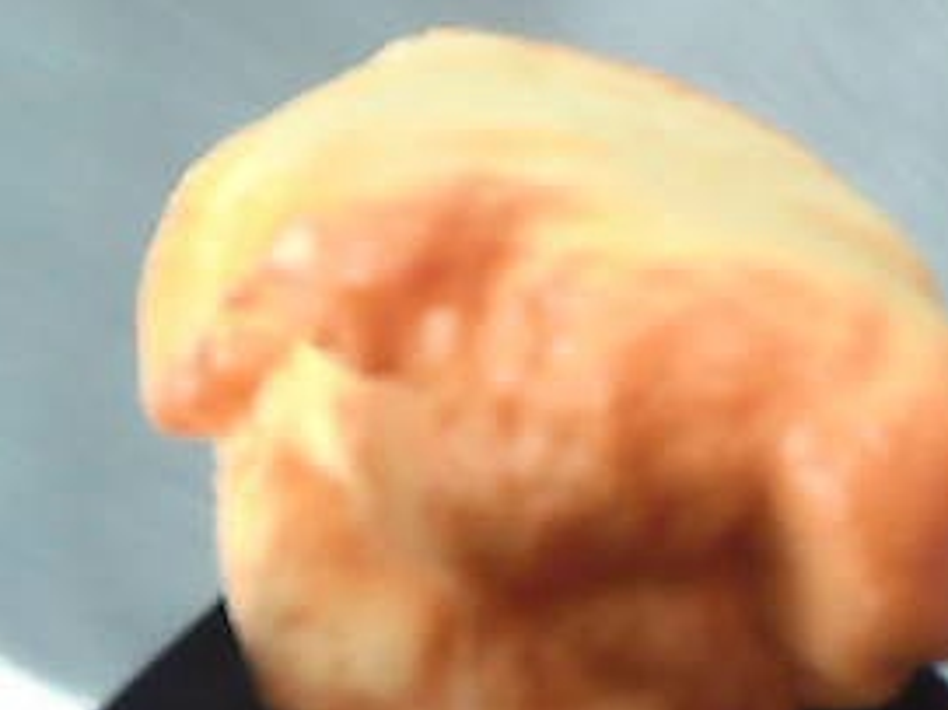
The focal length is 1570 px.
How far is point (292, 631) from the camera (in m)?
0.080
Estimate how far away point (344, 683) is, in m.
0.079
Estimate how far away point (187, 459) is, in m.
0.306
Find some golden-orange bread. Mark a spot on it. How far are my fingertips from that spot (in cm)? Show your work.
Where the fingertips would meet: pixel (537, 530), depth ≈ 12.3 cm
Golden-orange bread: pixel (617, 456), depth ≈ 7.7 cm
Forward = object depth − fingertip depth = 7.7 − 12.3 = -4.6 cm
Right of the fingertips ≈ 0.4 cm
Down from the fingertips ≈ -1.5 cm
Distance = √(forward² + right² + down²) = √((-4.6)² + 0.4² + (-1.5)²) = 4.9 cm
